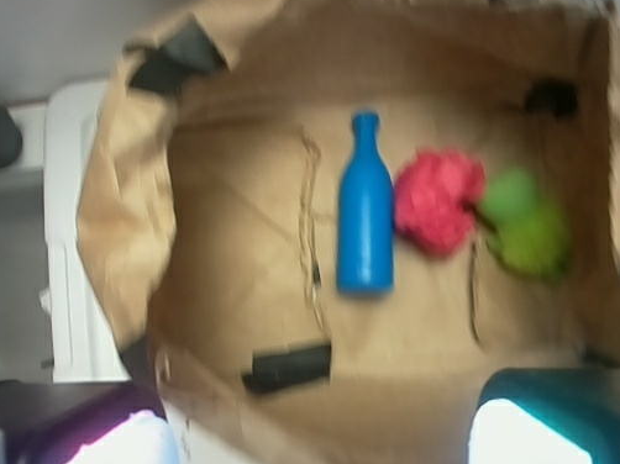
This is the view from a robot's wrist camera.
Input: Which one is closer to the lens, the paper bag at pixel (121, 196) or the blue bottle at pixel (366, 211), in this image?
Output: the paper bag
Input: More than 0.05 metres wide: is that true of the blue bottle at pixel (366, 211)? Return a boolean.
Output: false
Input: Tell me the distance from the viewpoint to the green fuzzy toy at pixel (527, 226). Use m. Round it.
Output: 0.23 metres
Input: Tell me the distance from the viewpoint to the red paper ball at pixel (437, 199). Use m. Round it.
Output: 0.22 metres
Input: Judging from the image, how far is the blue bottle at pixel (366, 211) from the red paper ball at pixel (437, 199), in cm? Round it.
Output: 4 centimetres
